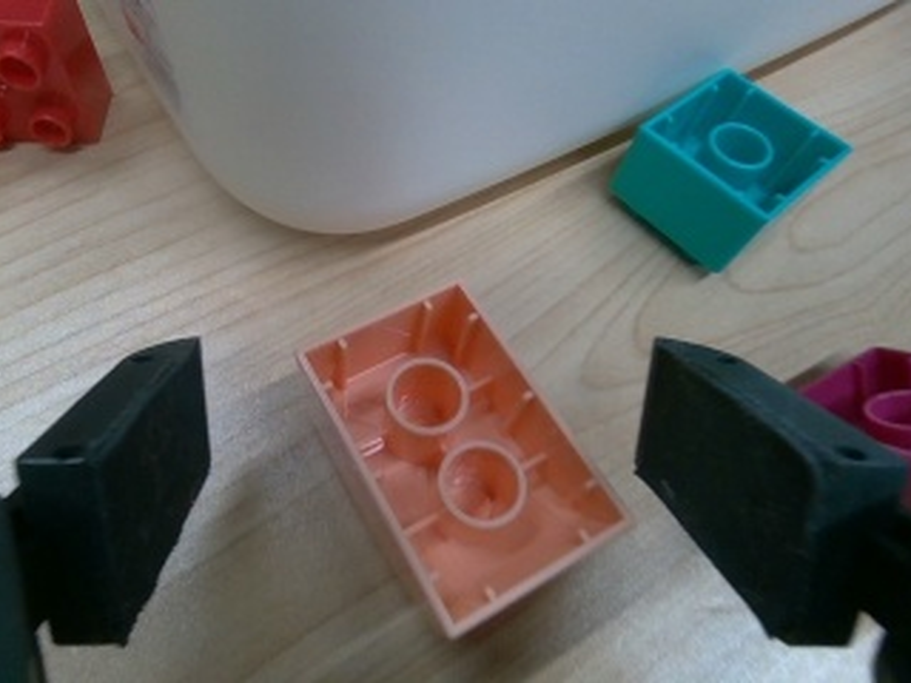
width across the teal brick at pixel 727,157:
3.7 cm.
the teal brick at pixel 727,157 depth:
12.7 cm.
